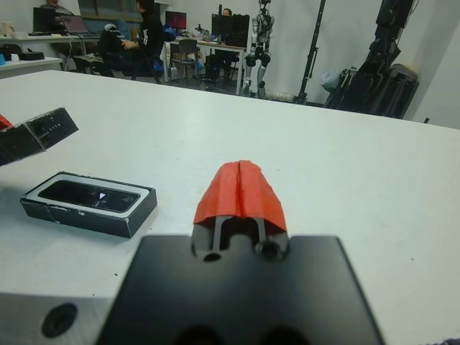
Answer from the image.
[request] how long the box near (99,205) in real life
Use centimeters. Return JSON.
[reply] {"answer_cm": 10.9}
